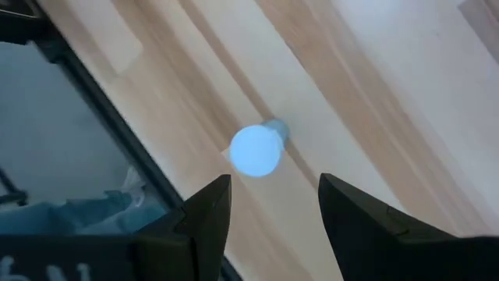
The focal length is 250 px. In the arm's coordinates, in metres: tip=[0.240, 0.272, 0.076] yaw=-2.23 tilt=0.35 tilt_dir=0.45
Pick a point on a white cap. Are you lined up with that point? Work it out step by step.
White cap: at (256, 150)
Spot straight below the gripper: (302, 145)
Gap right in the image: about -0.014 m
Gap up in the image: about 0.010 m
Image right, in the arm's axes = (cos(yaw), sin(yaw)) = (cos(-2.23), sin(-2.23)) = (-0.612, -0.790)
Image up, in the arm's axes = (-sin(yaw), cos(yaw)) = (0.790, -0.612)
Move = gap right * image right + gap up * image up = -0.014 * (-0.612, -0.790) + 0.010 * (0.790, -0.612) = (0.016, 0.005) m
Target = tip + move = (0.240, 0.272) + (0.016, 0.005) = (0.256, 0.277) m
Distance to move = sqrt(0.016^2 + 0.005^2) = 0.017 m
Lined up (within 0.02 m)? 0.017 < 0.02, so yes
